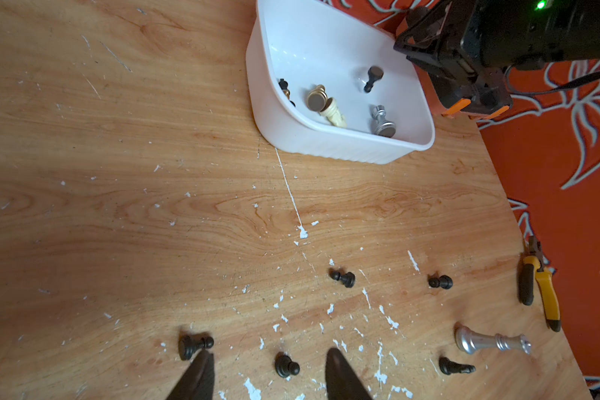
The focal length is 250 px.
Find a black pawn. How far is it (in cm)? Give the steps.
Pixel: (190, 344)
Endpoints: (178, 347), (210, 347)
Span in pixels = 210 - 178 = 32 px
Actual span: about 2.3 cm
Depth = focal length * actual span / span in pixels = 250 * 2.3 / 32 = 18.0 cm
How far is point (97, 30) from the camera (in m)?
0.226
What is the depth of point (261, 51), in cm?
23.0
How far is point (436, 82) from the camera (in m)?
0.449
